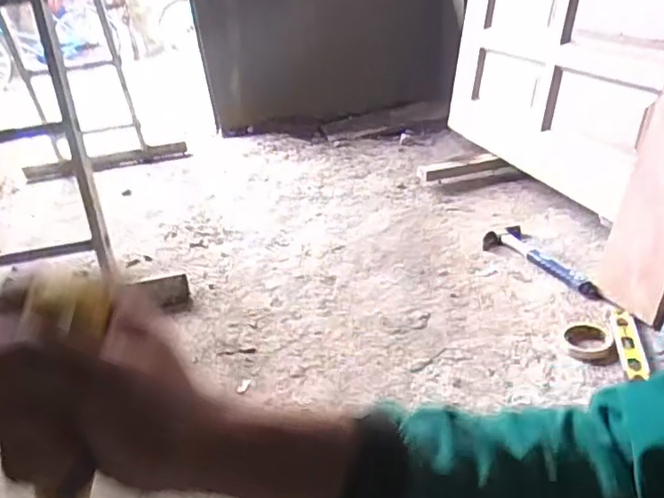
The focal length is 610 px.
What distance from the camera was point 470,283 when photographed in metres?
1.32

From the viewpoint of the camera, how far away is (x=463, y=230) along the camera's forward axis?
1529 mm

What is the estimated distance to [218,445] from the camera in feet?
0.82

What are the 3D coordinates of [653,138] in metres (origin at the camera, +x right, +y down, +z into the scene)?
(0.565, -0.194, 1.079)

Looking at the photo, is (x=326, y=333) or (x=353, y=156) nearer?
(x=326, y=333)

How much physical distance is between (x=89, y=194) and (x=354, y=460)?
123.3 cm

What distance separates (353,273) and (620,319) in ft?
1.89

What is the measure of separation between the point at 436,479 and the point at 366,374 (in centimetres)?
81.9

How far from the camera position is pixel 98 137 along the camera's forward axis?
2.31 m

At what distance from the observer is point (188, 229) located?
1779 mm

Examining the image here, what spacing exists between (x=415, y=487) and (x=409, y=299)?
102.5 centimetres

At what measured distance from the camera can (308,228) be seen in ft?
5.64

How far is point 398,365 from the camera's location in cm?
111.6

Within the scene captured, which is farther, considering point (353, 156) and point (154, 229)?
point (353, 156)

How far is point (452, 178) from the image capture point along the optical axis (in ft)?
5.89

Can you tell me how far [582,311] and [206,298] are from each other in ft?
2.64

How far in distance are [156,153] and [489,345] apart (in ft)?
5.57

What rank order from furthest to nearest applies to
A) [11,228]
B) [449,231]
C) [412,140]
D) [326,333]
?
[412,140], [11,228], [449,231], [326,333]

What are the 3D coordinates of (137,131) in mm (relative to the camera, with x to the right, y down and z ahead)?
(-743, -450, 2344)

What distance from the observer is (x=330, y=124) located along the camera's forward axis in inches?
98.55

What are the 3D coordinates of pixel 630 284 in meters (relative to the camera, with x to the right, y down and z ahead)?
(0.573, 0.067, 1.179)

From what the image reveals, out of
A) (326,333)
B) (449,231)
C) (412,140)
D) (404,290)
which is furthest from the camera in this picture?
(412,140)

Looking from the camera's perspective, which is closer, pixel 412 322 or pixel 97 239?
pixel 412 322
